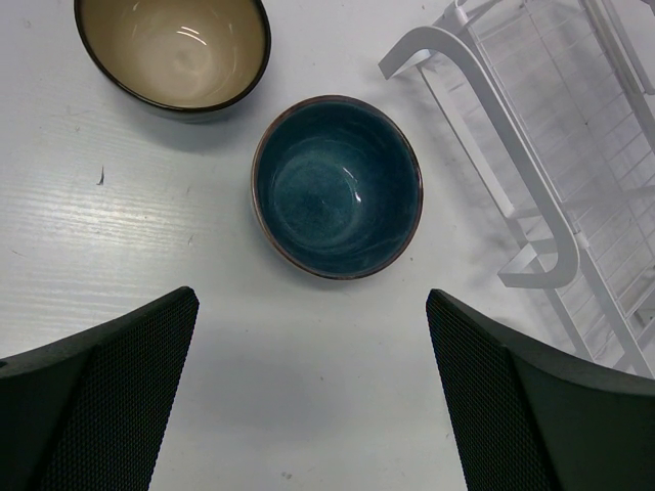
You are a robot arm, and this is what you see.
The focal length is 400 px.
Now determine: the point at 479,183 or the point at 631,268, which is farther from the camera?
The point at 631,268.
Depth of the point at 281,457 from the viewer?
334 mm.
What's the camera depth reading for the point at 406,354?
384 mm.
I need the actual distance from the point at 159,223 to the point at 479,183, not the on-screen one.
324 mm.
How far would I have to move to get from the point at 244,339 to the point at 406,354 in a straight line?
157 mm.
